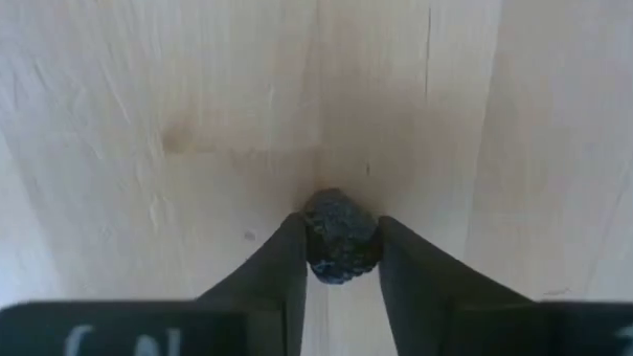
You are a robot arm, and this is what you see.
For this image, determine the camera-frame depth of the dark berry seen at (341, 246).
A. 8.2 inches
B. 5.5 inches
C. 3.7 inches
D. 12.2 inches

C. 3.7 inches

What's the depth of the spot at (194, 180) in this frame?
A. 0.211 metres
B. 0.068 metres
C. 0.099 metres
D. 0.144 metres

C. 0.099 metres

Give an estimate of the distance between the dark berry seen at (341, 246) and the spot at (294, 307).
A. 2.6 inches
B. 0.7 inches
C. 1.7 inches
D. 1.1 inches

D. 1.1 inches

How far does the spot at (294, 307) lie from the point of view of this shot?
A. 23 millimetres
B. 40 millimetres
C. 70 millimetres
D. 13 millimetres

C. 70 millimetres

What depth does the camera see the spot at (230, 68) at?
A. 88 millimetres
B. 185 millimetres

A. 88 millimetres

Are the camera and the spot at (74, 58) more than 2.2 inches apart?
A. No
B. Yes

B. Yes

